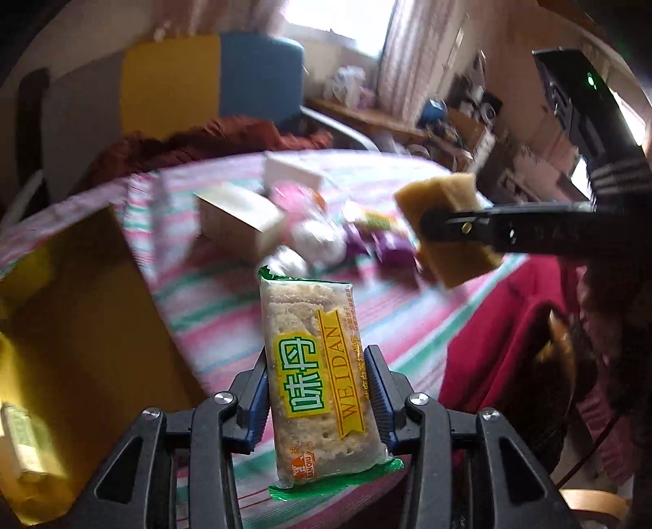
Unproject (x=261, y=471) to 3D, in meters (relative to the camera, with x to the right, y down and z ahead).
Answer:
(-0.042, 0.131, 0.136)

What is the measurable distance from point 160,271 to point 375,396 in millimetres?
250

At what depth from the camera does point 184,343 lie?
187mm

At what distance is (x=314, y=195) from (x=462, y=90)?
8.910 ft

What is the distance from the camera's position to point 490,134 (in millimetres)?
1593

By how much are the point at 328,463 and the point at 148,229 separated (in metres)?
0.338

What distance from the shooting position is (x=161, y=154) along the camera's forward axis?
0.441 meters

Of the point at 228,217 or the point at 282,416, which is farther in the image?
the point at 228,217

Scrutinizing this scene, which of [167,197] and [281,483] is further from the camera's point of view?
[167,197]

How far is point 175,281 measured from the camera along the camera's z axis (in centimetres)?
22.5

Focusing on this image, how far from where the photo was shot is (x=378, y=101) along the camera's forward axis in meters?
1.309

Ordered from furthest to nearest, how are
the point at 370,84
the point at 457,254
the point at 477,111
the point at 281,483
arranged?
the point at 477,111 → the point at 370,84 → the point at 457,254 → the point at 281,483

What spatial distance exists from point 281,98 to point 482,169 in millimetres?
2263

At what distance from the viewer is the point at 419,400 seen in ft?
0.242

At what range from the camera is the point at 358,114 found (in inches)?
38.24

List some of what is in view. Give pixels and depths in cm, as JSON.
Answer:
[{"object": "cracker packet", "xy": [322, 391], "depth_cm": 9.5}, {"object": "striped cloth", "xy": [408, 322], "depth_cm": 25.3}]

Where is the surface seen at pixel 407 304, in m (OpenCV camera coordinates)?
(0.097, 0.024, 0.270)

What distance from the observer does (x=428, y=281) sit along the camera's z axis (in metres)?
0.306
